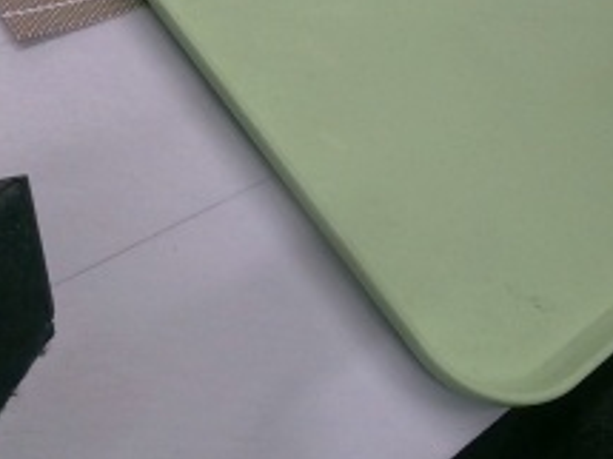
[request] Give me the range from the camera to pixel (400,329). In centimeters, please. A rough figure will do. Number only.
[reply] 19
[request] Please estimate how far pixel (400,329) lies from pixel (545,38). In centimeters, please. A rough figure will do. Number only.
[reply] 16
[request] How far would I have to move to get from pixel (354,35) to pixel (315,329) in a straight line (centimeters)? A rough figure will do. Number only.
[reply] 13
